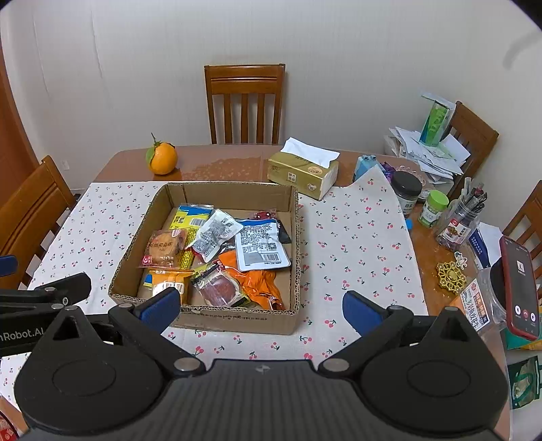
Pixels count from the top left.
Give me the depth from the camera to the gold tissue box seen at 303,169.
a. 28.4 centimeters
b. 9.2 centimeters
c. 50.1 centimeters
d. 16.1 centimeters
c.

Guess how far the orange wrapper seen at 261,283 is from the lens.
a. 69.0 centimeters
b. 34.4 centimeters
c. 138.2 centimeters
b.

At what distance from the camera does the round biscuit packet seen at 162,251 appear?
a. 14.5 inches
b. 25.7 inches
a.

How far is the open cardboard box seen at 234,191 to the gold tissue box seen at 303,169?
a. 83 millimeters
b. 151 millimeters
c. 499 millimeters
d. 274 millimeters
b.

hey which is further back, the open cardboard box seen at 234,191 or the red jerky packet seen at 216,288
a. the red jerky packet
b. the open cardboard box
b.

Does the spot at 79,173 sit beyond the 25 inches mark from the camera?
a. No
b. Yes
b.

